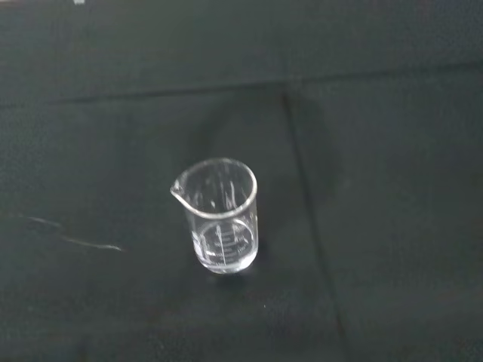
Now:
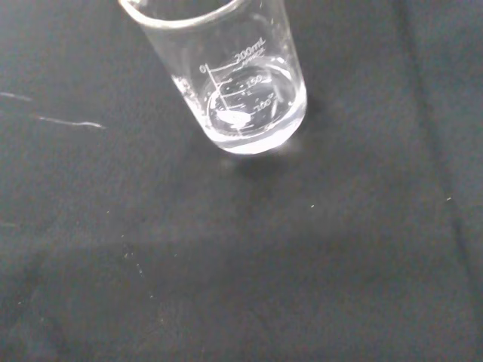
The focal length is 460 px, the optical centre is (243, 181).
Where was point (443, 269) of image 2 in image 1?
[331, 341]
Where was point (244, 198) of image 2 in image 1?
[223, 300]
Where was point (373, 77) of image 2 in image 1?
[293, 231]
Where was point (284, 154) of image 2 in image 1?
[246, 274]
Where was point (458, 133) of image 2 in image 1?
[337, 268]
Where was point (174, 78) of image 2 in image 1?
[193, 231]
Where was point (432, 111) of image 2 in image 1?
[324, 254]
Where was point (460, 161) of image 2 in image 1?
[339, 283]
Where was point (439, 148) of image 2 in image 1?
[328, 275]
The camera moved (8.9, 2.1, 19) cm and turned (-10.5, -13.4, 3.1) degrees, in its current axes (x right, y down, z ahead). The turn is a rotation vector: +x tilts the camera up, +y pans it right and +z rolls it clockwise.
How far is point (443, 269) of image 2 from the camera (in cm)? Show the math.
In image 1: (331, 341)
Lens distortion: small
Without the rotation = (331, 341) rotated by (10.5, 13.4, -3.1) degrees = (450, 251)
Shift in y = 251 - 269 = -18 px
Pixels from centre = 251 - 181 = 70 px
Depth = (focal length · move down - pixels from centre · move ahead) / shift = (460 · 2.1 - 70 · 19) / (-18) = (966 - 1330) / (-18) = -364 / (-18) = 20.2 cm
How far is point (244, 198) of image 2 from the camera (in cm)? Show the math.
In image 1: (223, 300)
Lens distortion: small
Without the rotation = (223, 300) rotated by (10.5, 13.4, -3.1) degrees = (335, 212)
Shift in x = 335 - 244 = 91 px
Pixels from centre = 335 - 243 = 92 px
Depth = (focal length · move right - pixels from centre · move ahead) / shift = (460 · 8.9 - 92 · 19) / 91 = (4094 - 1748) / 91 = 2346 / 91 = 25.8 cm
